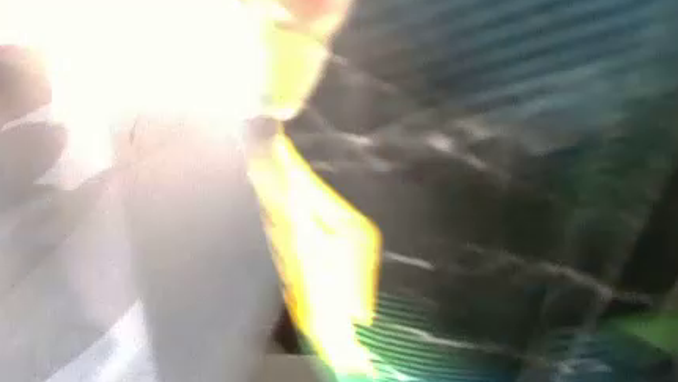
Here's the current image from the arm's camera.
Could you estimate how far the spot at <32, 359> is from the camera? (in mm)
209 millimeters
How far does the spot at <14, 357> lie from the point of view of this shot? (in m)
0.210 meters
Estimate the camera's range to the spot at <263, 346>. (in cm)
19.7 centimeters
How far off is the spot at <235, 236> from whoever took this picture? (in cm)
23.2 centimeters
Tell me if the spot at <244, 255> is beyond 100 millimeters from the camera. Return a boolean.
true
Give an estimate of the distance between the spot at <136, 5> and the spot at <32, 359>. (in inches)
9.9 inches
